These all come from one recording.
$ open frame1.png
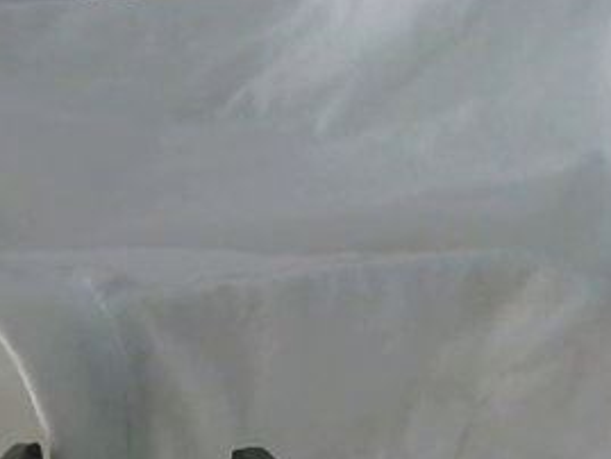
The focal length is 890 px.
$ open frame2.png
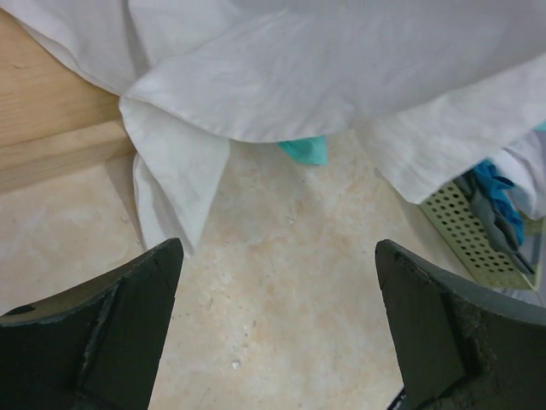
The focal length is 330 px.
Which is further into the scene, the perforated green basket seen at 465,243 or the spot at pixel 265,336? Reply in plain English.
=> Probably the perforated green basket seen at 465,243.
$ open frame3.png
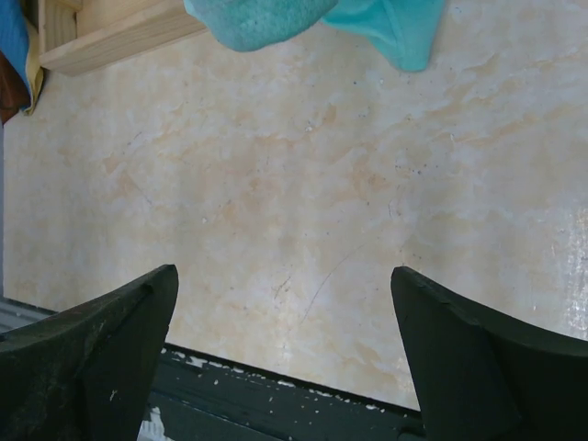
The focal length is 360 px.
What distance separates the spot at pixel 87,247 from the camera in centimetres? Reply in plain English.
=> About 55.8 cm.
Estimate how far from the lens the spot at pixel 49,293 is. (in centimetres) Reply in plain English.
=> Estimated at 61.2 cm.
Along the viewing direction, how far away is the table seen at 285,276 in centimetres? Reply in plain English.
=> The depth is 39.0 cm.
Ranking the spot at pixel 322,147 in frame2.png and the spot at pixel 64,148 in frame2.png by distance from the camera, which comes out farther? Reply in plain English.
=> Probably the spot at pixel 322,147 in frame2.png.
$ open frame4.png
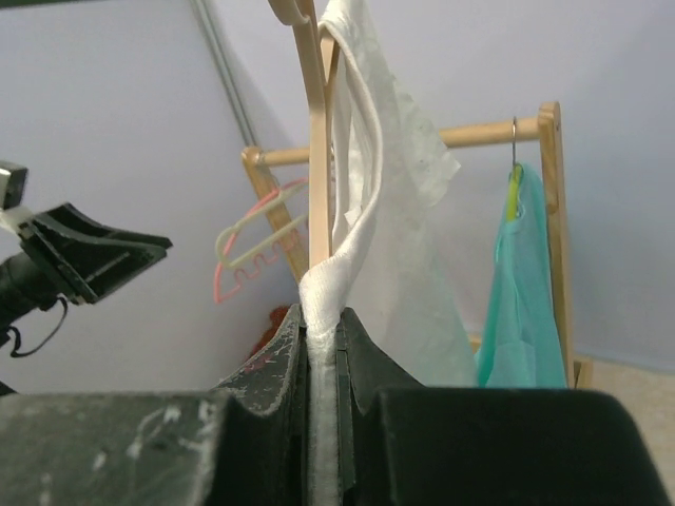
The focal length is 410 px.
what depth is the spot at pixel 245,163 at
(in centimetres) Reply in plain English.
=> It's about 76.4 cm away.
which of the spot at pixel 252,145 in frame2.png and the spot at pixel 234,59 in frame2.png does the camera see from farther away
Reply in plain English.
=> The spot at pixel 252,145 in frame2.png, by depth.
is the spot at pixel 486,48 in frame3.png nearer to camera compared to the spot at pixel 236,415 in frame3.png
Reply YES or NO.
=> YES
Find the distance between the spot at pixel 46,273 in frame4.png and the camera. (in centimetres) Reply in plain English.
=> It's about 40.0 cm away.
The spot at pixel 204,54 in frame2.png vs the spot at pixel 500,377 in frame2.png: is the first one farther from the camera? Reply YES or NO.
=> YES
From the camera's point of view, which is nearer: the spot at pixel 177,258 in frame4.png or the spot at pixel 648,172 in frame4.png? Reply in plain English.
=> Going with the spot at pixel 648,172 in frame4.png.
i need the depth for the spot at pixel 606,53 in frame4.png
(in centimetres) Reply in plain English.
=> 63.0 cm, roughly.
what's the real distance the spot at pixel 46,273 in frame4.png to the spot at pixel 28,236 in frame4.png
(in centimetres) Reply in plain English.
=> Roughly 3.9 cm.
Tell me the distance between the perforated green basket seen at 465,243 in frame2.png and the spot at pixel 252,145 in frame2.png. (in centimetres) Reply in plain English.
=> Around 40.4 cm.
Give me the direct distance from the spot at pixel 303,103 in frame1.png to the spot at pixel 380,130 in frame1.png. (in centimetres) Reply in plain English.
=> I'd say 3.0 cm.
